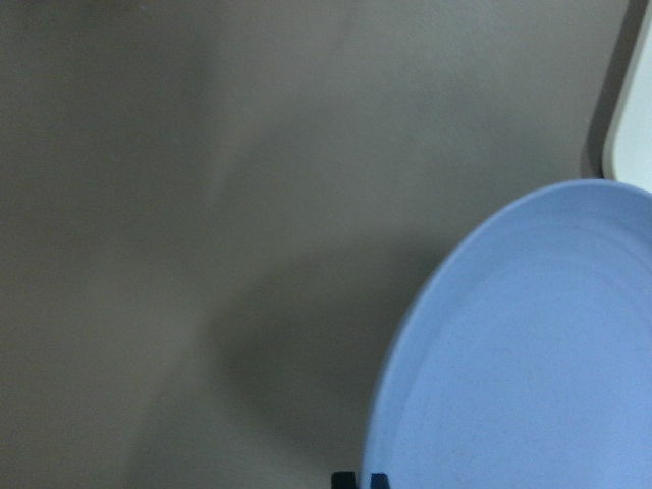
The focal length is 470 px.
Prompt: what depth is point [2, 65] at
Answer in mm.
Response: It's 183 millimeters away.

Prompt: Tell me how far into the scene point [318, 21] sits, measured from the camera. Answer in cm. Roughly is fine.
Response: 23 centimeters.

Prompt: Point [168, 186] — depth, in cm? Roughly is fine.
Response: Point [168, 186] sits about 21 centimeters away.

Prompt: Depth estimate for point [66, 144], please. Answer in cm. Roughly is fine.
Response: Maybe 19 centimeters.

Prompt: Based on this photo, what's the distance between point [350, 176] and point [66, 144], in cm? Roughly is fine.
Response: About 13 centimeters apart.

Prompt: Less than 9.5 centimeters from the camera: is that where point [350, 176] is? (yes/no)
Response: No.

